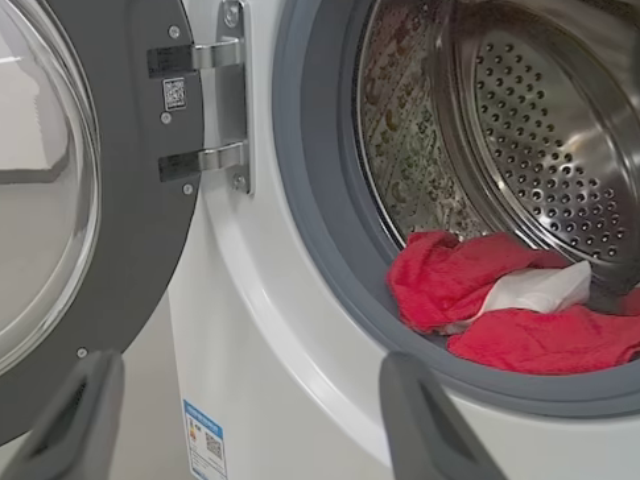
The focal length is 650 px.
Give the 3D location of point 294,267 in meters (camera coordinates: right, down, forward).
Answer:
(-0.021, 0.021, 0.513)

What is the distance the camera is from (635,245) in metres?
0.712

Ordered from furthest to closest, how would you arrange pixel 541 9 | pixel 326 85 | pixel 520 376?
pixel 541 9, pixel 326 85, pixel 520 376

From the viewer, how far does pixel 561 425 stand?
0.398 meters

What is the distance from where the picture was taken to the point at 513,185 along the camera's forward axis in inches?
31.08

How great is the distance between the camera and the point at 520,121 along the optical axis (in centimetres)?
76.4

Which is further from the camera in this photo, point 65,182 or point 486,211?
point 486,211

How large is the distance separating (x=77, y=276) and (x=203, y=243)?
0.138m

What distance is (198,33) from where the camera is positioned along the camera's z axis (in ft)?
1.592

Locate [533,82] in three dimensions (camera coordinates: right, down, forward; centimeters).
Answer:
(22.0, -16.3, 74.0)

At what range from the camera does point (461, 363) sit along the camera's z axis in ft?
1.415

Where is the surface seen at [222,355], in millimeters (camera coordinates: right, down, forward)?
(-91, 106, 589)

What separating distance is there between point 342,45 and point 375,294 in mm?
177

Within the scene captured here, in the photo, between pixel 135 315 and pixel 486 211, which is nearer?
pixel 135 315

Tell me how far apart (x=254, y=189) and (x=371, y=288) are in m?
0.123

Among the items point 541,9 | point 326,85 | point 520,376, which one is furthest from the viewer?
point 541,9

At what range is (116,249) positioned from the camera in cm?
45.5

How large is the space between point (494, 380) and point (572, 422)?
50 millimetres

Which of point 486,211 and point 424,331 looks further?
point 486,211

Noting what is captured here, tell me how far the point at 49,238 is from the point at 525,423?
33.3cm

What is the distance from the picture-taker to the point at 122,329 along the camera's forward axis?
0.477m

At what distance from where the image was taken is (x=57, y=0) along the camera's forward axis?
1.253 ft

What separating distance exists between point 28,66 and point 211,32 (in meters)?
0.151
